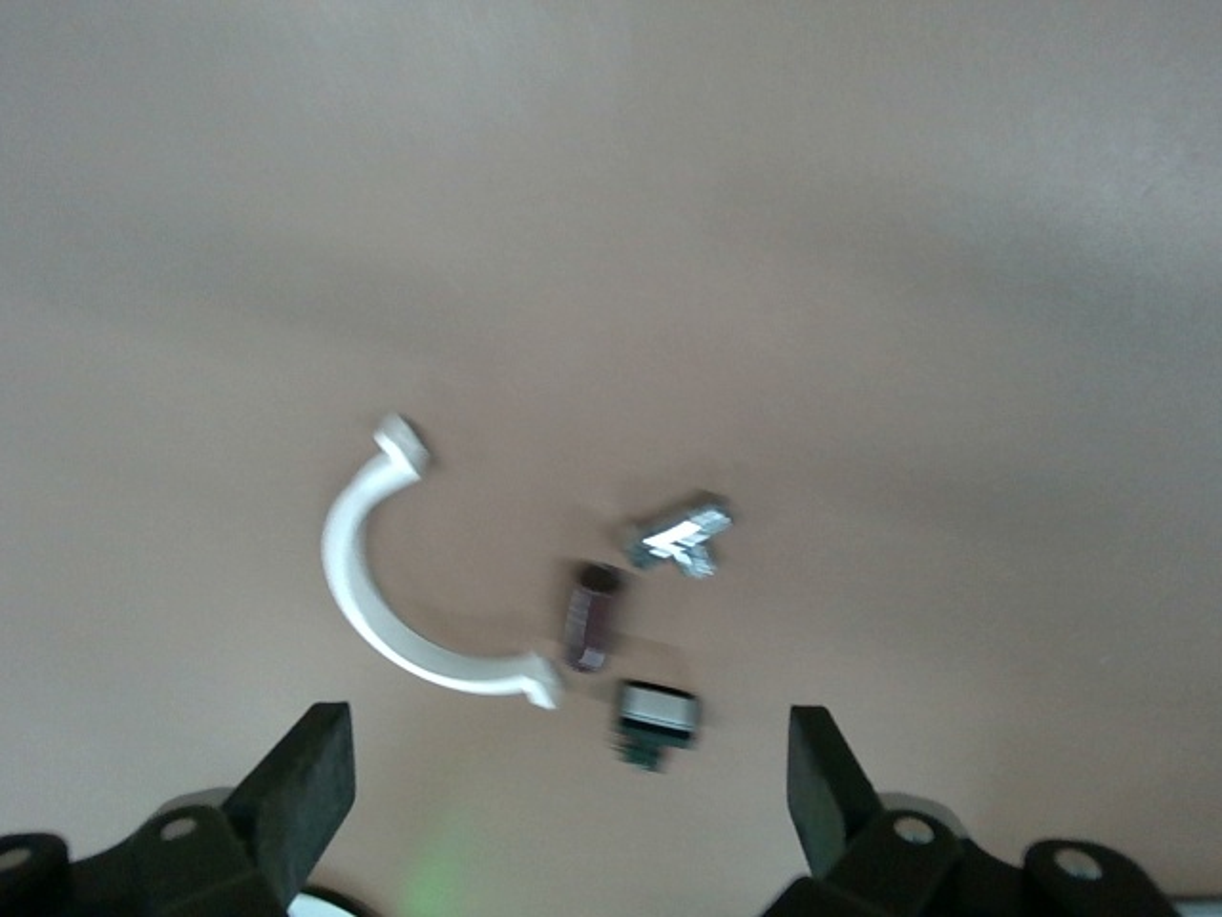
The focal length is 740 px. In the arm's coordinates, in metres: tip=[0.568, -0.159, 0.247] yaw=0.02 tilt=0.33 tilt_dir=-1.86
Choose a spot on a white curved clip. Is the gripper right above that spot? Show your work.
White curved clip: at (388, 472)
Where the gripper would land: (644, 400)
Error right in the picture: about -0.140 m
Error up in the picture: about -0.038 m
Picture right, in the arm's axes = (cos(yaw), sin(yaw)) = (cos(0.02), sin(0.02)) = (1.000, 0.020)
Picture up, in the arm's axes = (-sin(yaw), cos(yaw)) = (-0.020, 1.000)
Move = error right * picture right + error up * picture up = -0.140 * (1.000, 0.020) + (-0.038) * (-0.020, 1.000) = (-0.139, -0.041) m
Goal = tip + move = (0.568, -0.159) + (-0.139, -0.041) = (0.429, -0.200) m
Distance to move = sqrt((-0.139)^2 + (-0.041)^2) = 0.145 m
Lined up (within 0.02 m)? 0.145 >= 0.02, so no
